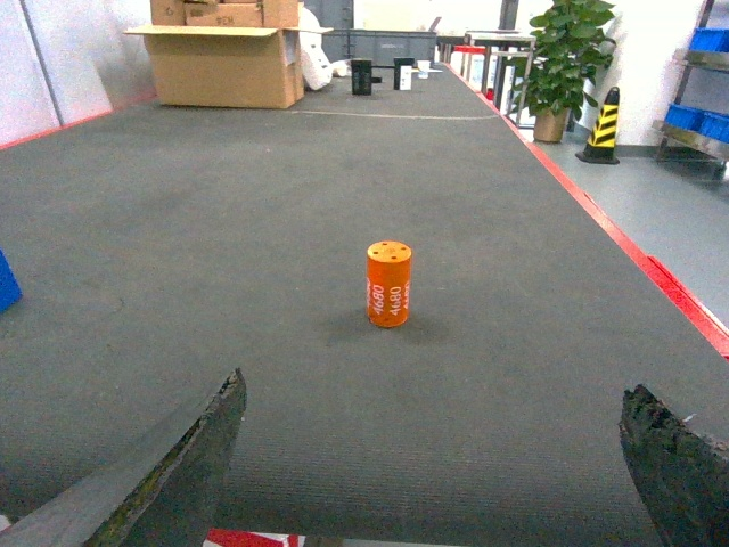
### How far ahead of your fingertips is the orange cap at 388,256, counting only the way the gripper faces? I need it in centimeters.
33.4 cm more.

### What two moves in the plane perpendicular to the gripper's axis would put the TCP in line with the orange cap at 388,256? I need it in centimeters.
It's 0.5 cm right and 13.8 cm down in the gripper's frame.

